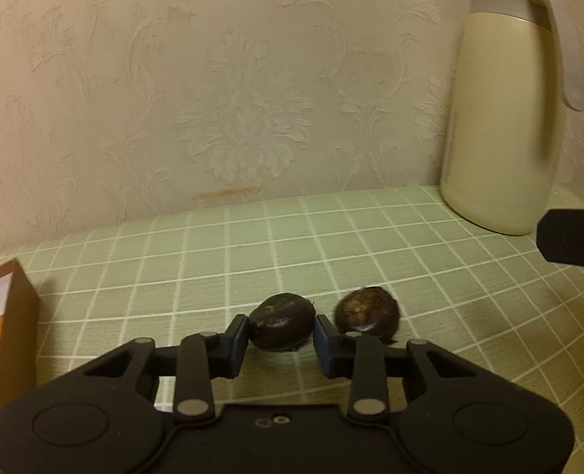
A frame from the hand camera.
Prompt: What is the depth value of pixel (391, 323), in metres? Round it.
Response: 0.15 metres.

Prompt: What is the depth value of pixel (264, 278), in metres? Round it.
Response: 0.21 metres.

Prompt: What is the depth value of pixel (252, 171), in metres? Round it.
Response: 0.31 metres.

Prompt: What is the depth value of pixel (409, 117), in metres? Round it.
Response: 0.31 metres.

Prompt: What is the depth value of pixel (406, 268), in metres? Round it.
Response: 0.22 metres.

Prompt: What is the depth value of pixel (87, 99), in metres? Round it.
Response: 0.23 metres.

